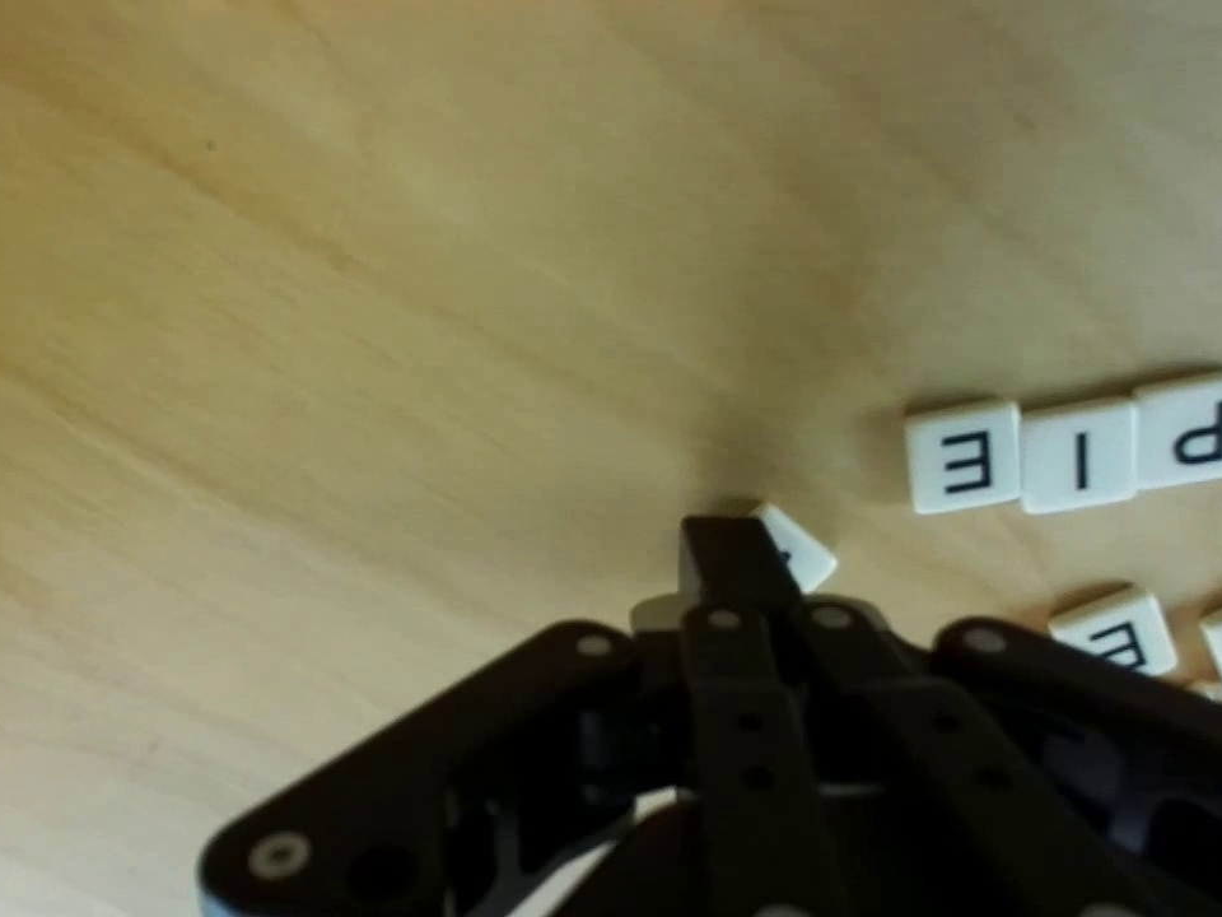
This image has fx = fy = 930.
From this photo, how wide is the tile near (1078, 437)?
1.9cm.
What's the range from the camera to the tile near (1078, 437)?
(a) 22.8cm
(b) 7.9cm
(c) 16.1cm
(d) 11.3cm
(c)
